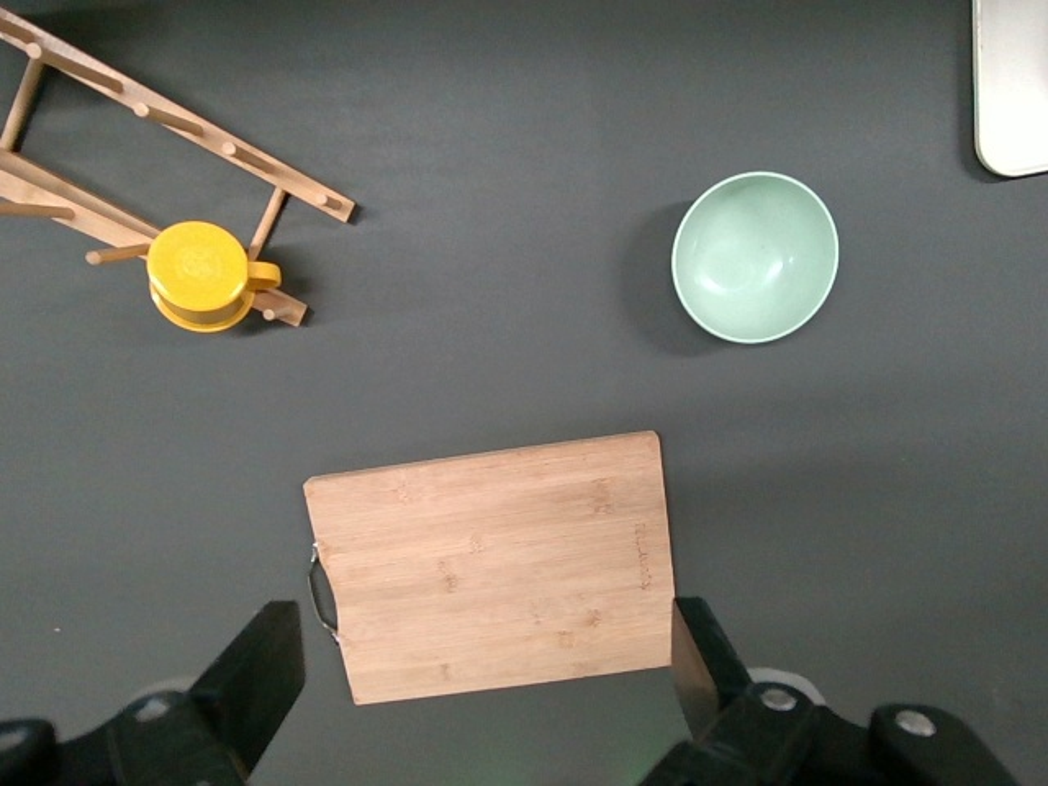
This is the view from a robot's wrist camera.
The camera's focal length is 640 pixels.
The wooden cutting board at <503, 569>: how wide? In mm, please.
325 mm.
